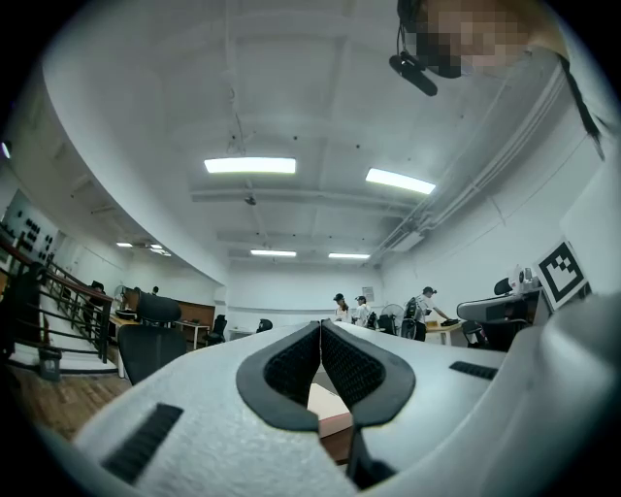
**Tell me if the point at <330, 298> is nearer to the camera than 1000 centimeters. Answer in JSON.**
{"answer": true}

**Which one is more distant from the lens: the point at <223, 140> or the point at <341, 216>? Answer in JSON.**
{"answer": "point at <341, 216>"}

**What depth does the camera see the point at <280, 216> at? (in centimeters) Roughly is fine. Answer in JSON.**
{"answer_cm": 354}

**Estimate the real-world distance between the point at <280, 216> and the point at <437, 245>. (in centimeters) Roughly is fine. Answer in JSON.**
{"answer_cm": 395}

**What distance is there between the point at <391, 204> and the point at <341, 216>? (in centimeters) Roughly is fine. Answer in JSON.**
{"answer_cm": 124}

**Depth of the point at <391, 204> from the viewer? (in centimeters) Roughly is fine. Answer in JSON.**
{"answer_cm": 303}

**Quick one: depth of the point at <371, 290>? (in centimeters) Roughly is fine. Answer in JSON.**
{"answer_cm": 509}

